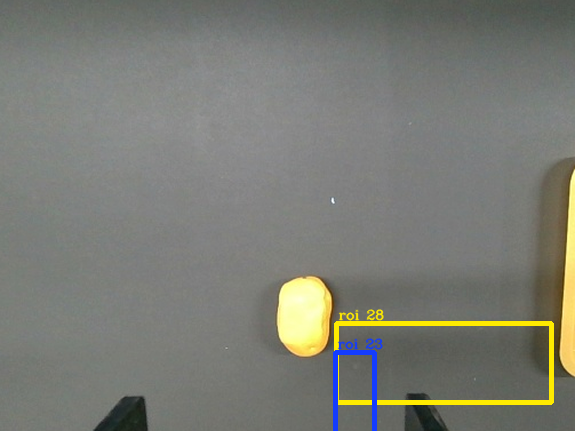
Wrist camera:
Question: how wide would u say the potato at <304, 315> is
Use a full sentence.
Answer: The estimated width of the potato at <304, 315> is 0.059 m.

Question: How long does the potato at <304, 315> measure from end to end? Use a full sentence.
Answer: From one end to the other, the potato at <304, 315> is roughly 0.089 m.

